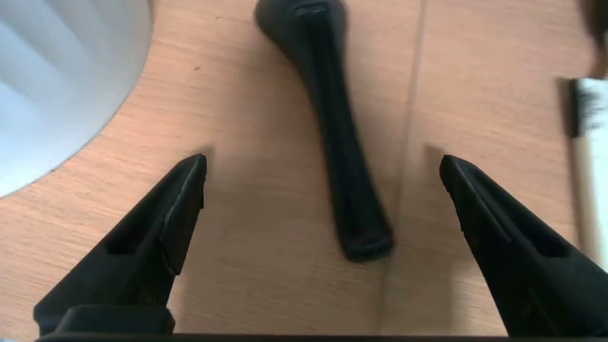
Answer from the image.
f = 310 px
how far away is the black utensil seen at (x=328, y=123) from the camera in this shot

14.9cm.

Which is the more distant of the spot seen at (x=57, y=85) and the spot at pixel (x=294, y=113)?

The spot at pixel (x=294, y=113).

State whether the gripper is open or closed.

The gripper is open.

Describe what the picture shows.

Two black gripper fingers reach over a wooden surface toward a long black object, with part of a curved white item on the left and part of a white and black item on the right.

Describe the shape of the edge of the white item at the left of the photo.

Its edge is smoothly curved, like part of a circle.

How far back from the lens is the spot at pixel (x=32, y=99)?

11.2cm.

